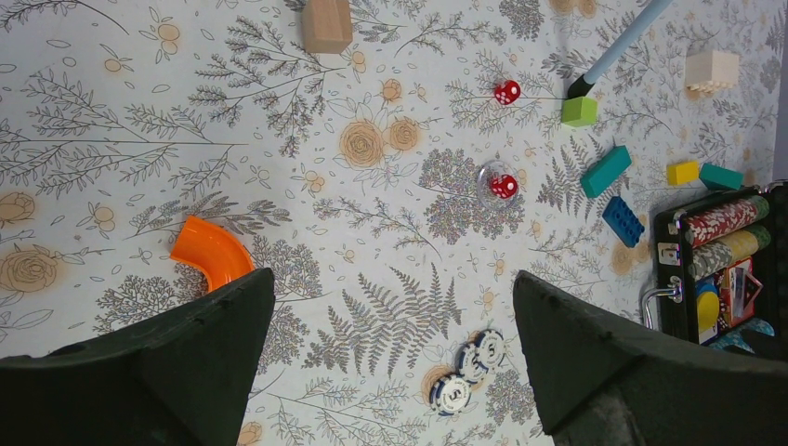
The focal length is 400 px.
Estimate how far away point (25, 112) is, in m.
0.242
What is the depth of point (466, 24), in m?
0.378
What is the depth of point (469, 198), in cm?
39.0
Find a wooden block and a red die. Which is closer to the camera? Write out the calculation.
Wooden block: pixel (326, 25), depth ≈ 28.9 cm
Red die: pixel (502, 183), depth ≈ 38.1 cm
Depths: 28.9 < 38.1
Closer: wooden block
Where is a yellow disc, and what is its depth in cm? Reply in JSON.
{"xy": [707, 299], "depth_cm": 51.8}
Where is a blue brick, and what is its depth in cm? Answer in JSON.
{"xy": [619, 217], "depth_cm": 47.2}
